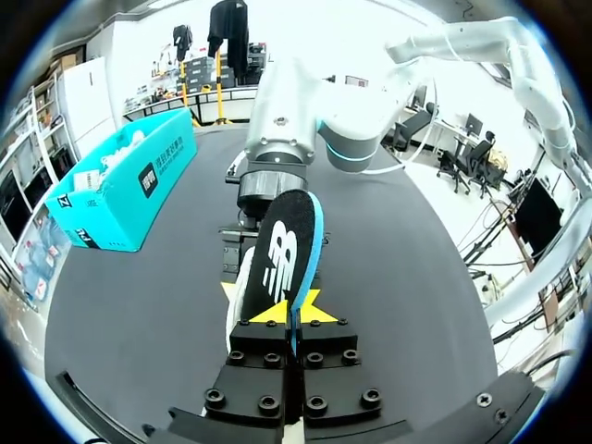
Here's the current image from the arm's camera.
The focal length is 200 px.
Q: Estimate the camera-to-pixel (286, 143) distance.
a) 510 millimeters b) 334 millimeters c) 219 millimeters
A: c)
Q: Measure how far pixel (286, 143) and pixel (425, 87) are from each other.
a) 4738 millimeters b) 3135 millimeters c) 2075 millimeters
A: b)
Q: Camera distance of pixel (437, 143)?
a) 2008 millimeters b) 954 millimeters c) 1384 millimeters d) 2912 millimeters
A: d)
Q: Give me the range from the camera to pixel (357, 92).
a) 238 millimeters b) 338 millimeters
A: a)
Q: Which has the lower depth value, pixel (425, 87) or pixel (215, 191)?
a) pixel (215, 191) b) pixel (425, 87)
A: a)
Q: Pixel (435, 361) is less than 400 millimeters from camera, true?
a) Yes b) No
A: a)
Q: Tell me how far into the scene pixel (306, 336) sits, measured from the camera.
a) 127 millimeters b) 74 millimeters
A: b)
